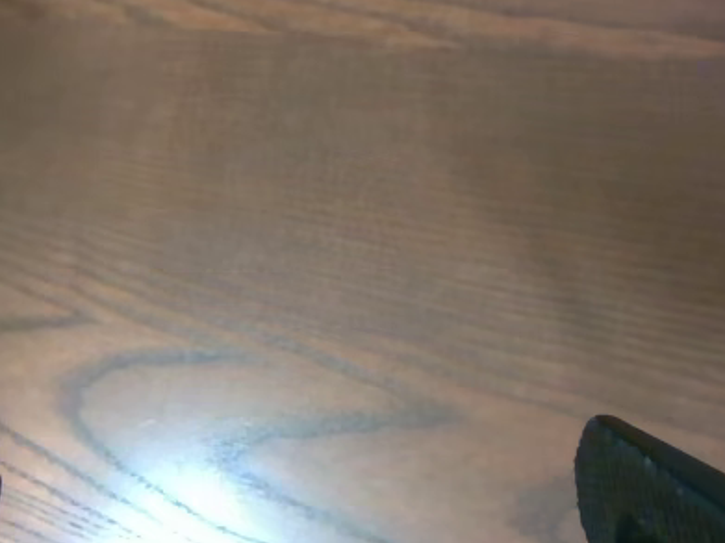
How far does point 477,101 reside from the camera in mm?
309

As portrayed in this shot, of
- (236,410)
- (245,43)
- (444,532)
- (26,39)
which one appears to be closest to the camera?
(444,532)

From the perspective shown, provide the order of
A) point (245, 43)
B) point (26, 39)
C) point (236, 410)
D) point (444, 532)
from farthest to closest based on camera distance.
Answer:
point (26, 39)
point (245, 43)
point (236, 410)
point (444, 532)

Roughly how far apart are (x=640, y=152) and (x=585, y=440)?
0.748ft

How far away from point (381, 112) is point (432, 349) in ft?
0.41

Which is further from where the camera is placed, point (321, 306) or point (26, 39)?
point (26, 39)

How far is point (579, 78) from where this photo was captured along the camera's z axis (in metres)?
0.30

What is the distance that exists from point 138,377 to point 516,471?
0.19 m

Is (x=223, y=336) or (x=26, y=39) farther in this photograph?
(x=26, y=39)

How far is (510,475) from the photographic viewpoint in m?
0.28

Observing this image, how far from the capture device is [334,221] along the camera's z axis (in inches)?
12.12

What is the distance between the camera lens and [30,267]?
1.076 ft

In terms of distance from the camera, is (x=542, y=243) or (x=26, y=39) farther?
(x=26, y=39)

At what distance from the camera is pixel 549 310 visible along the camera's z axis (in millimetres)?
285

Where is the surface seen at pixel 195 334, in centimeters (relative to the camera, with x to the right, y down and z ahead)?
(-8.7, 3.3, 30.7)

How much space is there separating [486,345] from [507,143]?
0.10m

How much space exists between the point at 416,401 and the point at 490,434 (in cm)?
3.4

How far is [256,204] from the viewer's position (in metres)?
0.32

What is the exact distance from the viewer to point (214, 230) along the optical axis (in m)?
0.32

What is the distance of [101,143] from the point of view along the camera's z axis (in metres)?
0.34

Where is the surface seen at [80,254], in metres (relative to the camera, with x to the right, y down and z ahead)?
(-0.161, -0.009, 0.325)

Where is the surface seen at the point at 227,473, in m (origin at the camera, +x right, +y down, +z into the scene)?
(-0.066, 0.098, 0.291)

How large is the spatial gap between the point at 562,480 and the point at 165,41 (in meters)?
0.31
